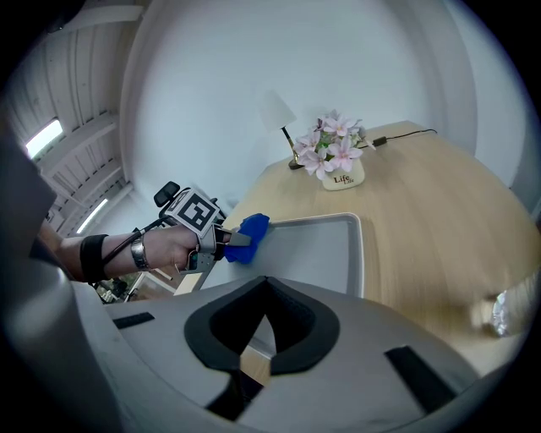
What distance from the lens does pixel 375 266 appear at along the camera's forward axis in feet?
0.518

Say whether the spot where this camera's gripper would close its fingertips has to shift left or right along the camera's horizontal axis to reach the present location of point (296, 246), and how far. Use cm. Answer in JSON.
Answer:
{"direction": "right", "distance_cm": 6.8}

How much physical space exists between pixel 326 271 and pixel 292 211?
22.6cm

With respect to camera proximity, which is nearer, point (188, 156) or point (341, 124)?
point (341, 124)

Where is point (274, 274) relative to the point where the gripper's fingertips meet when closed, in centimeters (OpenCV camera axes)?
(2.0, 6.6, 13.2)

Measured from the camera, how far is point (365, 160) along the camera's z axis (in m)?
0.364

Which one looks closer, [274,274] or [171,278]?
[274,274]

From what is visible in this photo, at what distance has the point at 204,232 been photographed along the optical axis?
0.710ft

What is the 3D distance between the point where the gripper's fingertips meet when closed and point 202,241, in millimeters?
155

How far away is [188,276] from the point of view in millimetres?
419

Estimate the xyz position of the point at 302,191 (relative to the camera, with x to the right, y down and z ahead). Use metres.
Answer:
(0.123, -0.081, 0.440)

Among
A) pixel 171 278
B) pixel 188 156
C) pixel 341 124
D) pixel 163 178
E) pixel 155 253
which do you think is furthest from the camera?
pixel 171 278

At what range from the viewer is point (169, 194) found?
1292 mm

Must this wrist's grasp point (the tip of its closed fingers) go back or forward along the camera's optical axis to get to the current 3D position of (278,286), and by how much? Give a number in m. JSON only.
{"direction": "back", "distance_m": 0.021}

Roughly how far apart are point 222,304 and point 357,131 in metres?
0.357

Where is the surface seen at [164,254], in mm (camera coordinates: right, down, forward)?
(-179, 71, 181)

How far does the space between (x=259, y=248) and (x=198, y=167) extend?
1.363 m

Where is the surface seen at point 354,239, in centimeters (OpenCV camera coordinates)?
(15.1, 4.4, 19.4)

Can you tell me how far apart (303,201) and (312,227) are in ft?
0.454

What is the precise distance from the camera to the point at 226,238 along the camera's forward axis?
267mm

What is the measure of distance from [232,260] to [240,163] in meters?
0.959

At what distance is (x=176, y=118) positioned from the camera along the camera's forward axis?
3.077ft

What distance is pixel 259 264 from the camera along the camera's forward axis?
281 mm

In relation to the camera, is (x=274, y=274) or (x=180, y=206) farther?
(x=274, y=274)

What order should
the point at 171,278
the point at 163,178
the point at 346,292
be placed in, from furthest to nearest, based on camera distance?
the point at 171,278 > the point at 163,178 > the point at 346,292

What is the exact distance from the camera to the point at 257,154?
94.4 cm

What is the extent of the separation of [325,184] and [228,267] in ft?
1.198
